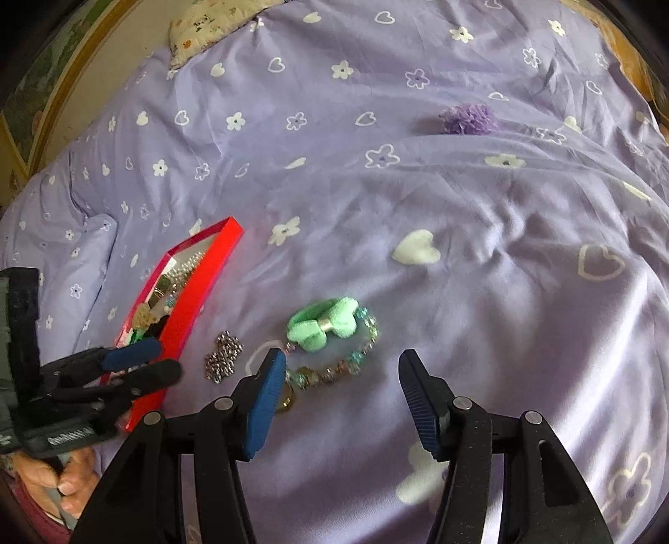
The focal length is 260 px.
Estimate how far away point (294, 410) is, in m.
0.139
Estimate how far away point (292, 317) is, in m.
0.193
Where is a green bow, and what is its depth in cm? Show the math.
Location: (307, 327)
Opposite edges: (287, 338), (357, 309)
Size in the image = sqrt((357 - 287)^2 + (338 - 309)^2) = 76 px
Real size ≈ 4.7 cm
Depth = focal length * real size / size in the image = 260 * 4.7 / 76 = 16.1 cm
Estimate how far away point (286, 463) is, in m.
0.113
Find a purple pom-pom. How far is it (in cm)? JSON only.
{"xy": [465, 118], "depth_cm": 23.7}
